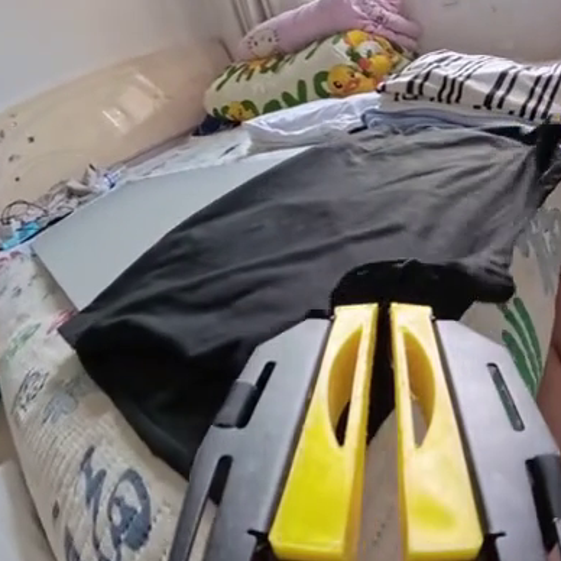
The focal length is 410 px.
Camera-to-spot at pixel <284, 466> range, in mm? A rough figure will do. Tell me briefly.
The spot at pixel <284, 466> is at a depth of 73mm.
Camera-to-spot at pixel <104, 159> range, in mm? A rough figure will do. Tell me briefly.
The spot at pixel <104, 159> is at a depth of 2428mm.
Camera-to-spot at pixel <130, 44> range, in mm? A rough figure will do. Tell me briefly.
The spot at pixel <130, 44> is at a depth of 2484mm.
